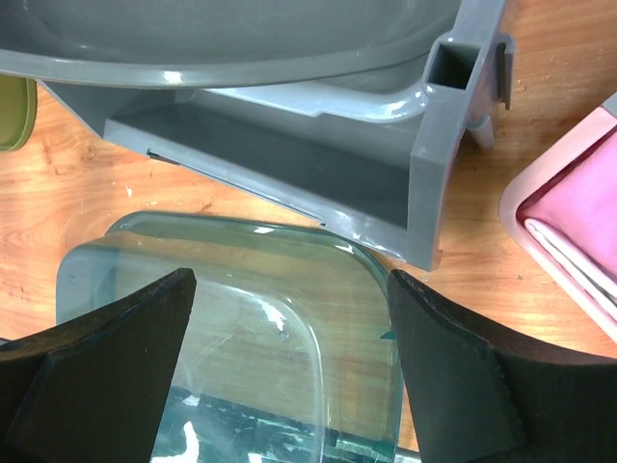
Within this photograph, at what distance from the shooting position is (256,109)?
33.8cm

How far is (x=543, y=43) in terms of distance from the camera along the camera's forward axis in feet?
0.787

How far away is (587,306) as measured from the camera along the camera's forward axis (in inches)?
6.85

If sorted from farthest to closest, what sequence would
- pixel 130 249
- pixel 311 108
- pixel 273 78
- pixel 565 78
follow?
pixel 130 249
pixel 565 78
pixel 311 108
pixel 273 78

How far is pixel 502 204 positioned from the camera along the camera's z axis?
0.604ft

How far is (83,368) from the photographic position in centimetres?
7.7

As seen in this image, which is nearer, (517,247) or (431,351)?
(431,351)

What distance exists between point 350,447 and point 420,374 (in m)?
0.272

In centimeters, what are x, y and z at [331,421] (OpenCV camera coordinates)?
(2.3, 17.6, 34.3)

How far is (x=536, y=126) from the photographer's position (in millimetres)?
246

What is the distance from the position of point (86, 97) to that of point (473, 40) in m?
0.282

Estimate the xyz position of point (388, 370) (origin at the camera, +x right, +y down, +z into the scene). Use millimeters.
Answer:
(68, 118, 311)

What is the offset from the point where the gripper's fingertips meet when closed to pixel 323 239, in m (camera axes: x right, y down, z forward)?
(0.022, -0.010, 0.177)

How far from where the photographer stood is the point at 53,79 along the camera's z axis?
0.478 ft

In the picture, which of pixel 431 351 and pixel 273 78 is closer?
pixel 431 351

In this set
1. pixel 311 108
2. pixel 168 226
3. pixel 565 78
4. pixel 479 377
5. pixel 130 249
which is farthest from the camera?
pixel 168 226

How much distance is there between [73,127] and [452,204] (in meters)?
0.458

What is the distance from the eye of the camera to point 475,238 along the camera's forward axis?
27.0 centimetres

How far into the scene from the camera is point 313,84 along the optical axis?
192 mm

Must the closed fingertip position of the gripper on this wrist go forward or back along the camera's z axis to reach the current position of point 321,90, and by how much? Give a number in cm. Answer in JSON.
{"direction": "forward", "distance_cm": 4.1}

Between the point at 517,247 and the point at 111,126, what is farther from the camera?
the point at 111,126

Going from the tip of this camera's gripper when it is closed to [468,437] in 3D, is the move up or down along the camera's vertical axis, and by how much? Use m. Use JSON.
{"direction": "down", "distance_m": 0.024}

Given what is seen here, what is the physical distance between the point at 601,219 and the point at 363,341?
0.649ft

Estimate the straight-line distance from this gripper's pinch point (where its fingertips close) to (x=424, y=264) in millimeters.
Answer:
84

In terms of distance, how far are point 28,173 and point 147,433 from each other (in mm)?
561

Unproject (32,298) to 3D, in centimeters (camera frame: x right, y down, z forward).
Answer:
(-41.0, 10.4, 55.6)
